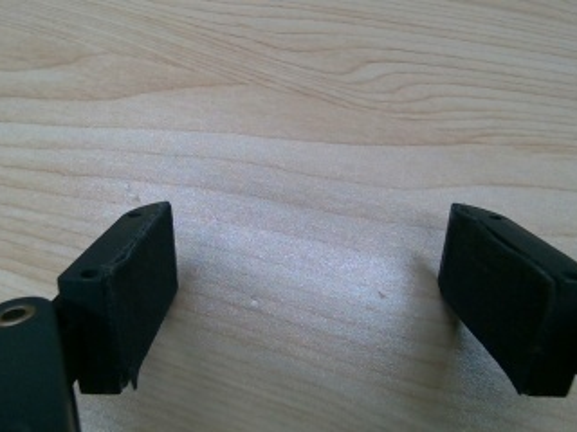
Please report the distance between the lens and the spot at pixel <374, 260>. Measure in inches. ~4.3 in
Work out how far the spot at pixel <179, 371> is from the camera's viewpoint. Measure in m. ~0.094 m
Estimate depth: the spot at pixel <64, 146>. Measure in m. ~0.123 m
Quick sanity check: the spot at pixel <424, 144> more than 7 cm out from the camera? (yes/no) yes
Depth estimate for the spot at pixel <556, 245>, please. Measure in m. ~0.113 m
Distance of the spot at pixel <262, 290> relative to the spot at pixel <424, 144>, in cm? ~7.1 cm
